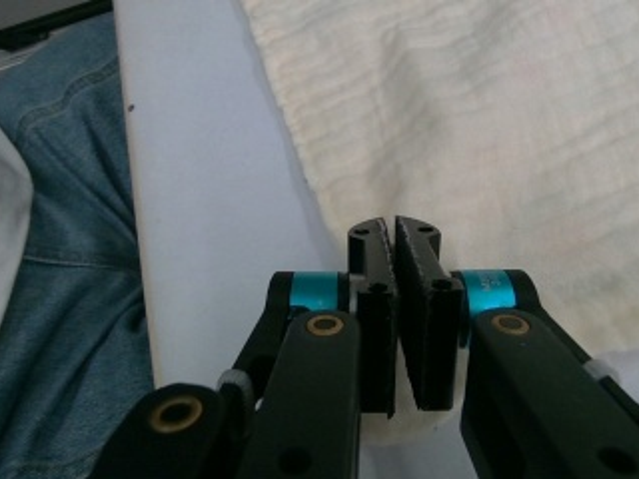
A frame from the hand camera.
Operator: How far off is pixel [254, 270] from whoever took this picture? Say it as you would aloud.
Robot: Thirteen centimetres.
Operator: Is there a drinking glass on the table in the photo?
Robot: No, there is no drinking glass on the table.
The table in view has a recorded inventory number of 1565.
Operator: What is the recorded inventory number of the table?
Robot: The recorded inventory number of the table is 1565.
Operator: which is nearer, pixel [8, 142] or pixel [168, 370]
Robot: Pixel [168, 370].
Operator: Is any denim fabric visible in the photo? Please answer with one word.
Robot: Yes
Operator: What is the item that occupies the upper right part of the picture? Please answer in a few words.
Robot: A cream-coloured cloth.
